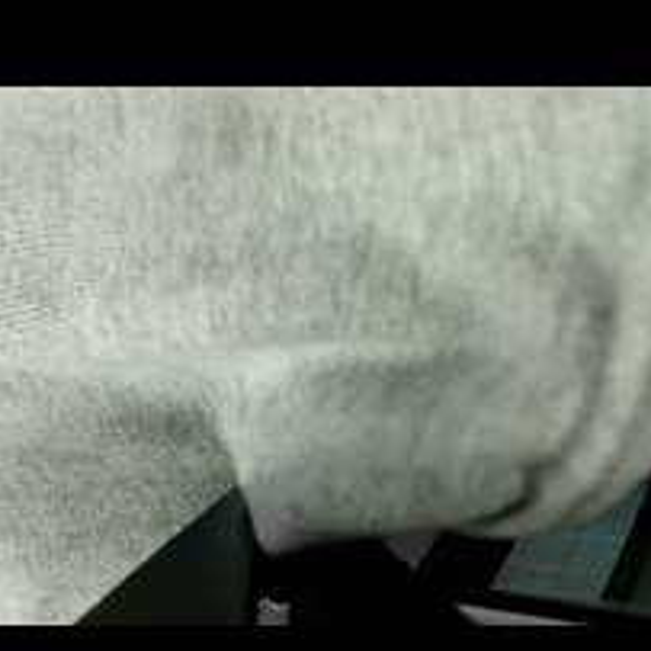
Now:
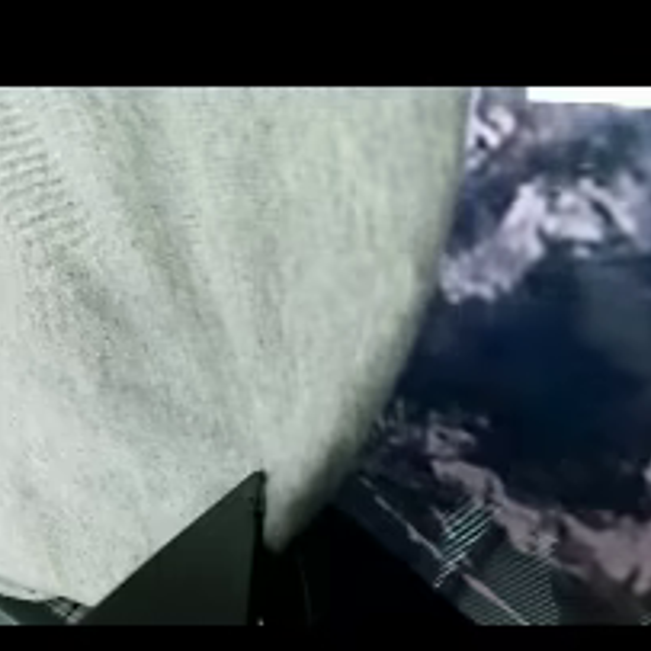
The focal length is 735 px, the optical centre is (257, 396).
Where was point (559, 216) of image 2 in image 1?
out of view
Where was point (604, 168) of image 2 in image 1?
out of view
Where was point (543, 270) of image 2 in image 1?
out of view
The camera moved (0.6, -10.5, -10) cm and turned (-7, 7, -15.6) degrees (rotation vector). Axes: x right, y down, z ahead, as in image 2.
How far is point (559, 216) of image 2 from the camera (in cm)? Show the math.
In image 1: out of view, so can't triangulate
Estimated depth ≈ 12.8 cm
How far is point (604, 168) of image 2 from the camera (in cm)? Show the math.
In image 1: out of view, so can't triangulate
Estimated depth ≈ 12.1 cm
